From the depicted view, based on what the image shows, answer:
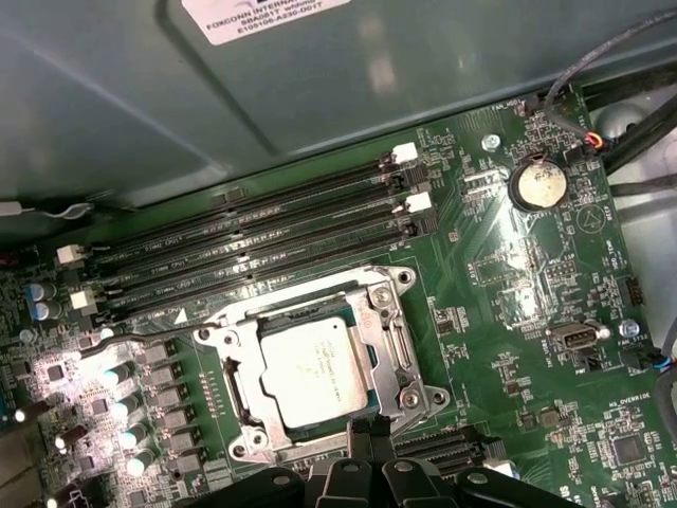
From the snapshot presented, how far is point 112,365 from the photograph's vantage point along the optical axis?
0.193 meters

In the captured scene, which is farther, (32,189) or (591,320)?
(591,320)

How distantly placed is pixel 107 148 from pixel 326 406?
12.8 centimetres

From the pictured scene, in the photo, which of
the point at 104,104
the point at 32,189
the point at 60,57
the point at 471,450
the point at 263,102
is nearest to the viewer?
the point at 60,57

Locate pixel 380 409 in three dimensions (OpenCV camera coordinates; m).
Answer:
(0.019, 0.064, 0.181)

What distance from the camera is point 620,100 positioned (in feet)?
0.636

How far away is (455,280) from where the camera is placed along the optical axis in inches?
7.25

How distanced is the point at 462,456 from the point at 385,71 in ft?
0.512

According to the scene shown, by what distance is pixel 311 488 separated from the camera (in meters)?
0.094

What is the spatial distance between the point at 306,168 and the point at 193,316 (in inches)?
3.31

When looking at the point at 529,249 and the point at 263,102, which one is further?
the point at 529,249

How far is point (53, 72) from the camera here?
8.0cm

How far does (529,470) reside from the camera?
184mm

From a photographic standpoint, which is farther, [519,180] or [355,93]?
[519,180]

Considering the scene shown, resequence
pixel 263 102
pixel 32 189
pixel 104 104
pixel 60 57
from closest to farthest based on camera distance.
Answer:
pixel 60 57 < pixel 104 104 < pixel 263 102 < pixel 32 189

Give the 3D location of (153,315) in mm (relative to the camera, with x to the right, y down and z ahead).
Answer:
(-84, 25, 191)

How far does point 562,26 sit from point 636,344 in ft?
0.443

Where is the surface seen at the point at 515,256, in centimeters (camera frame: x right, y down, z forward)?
(7.8, -0.2, 18.3)

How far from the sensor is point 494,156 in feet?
0.597

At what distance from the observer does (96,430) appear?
0.194m

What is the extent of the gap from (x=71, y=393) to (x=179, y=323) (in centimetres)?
6.3

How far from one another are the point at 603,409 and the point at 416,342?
0.286ft

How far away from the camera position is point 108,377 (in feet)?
0.607
